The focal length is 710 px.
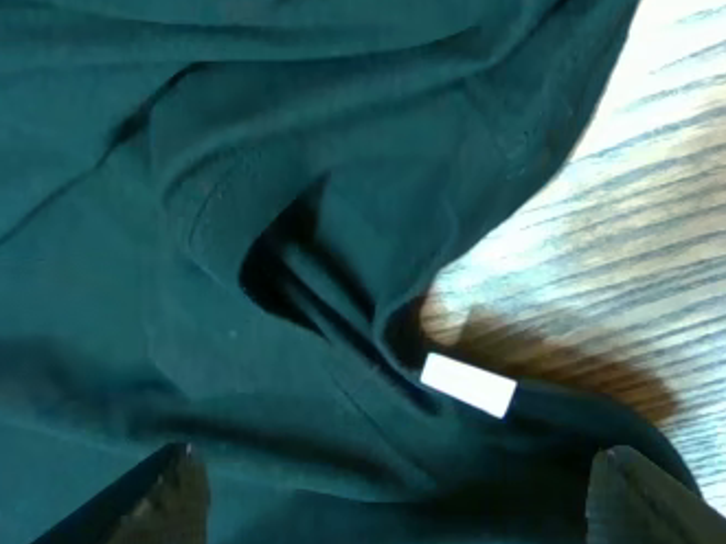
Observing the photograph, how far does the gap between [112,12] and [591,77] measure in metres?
0.152

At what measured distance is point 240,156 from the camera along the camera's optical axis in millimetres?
227

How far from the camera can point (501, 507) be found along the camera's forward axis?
9.37 inches

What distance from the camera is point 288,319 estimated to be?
0.238m

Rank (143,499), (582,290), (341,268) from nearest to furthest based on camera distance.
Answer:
(143,499) → (582,290) → (341,268)

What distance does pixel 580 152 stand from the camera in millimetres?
199

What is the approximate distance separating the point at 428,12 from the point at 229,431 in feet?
0.536

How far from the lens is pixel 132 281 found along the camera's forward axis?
264mm

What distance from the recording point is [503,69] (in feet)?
0.638

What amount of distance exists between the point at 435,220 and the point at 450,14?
6.0 centimetres

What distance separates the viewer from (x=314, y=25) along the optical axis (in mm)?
206

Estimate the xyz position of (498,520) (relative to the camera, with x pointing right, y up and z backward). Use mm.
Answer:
(45, -82, -238)

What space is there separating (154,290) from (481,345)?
0.385 ft

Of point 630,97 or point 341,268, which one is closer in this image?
point 630,97

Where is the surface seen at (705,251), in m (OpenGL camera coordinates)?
(0.096, 0.006, -0.195)

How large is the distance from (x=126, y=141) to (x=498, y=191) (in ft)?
0.426

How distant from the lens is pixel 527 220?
210 mm

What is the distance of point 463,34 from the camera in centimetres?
19.5

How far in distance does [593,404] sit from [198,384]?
0.450 ft

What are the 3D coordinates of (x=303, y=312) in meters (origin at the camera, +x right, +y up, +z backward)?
(-0.019, -0.013, -0.235)

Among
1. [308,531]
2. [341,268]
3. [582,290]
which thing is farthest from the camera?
[308,531]

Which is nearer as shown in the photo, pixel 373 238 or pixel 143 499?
pixel 143 499

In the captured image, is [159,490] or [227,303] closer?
[159,490]
